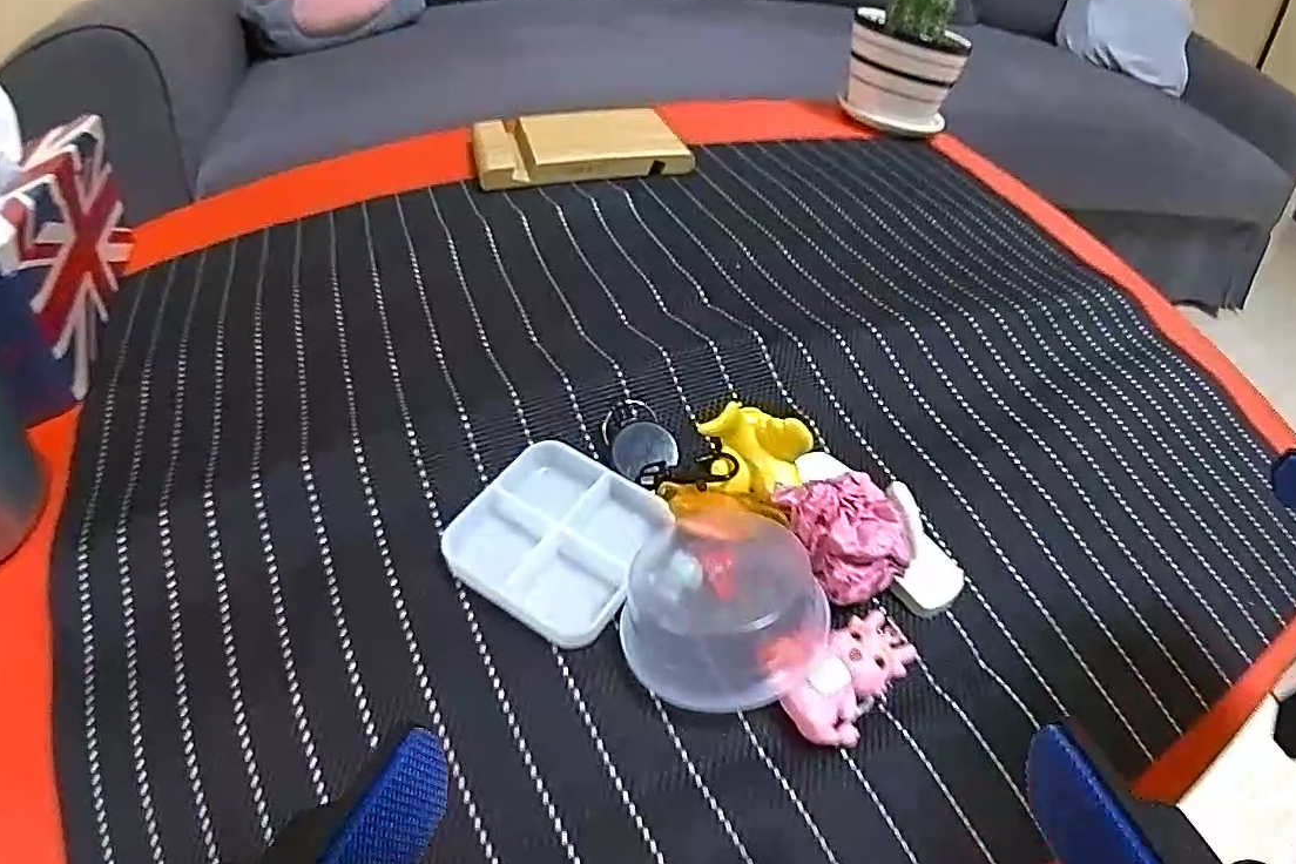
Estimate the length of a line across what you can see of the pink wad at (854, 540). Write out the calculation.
Real span ≈ 3.8 cm
Endpoints: (823, 480), (882, 591)
Span in pixels = √((882 - 823)² + (591 - 480)²) = 126 px
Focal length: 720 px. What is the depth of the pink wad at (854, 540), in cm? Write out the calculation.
Distance = focal length × real span / span in pixels = 720 × 3.8 / 126 = 21.7 cm
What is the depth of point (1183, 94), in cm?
129.4
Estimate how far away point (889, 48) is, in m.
0.435
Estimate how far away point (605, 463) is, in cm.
24.8
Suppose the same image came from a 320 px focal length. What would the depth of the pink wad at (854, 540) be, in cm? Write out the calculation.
Distance = focal length × real span / span in pixels = 320 × 3.8 / 126 = 9.7 cm
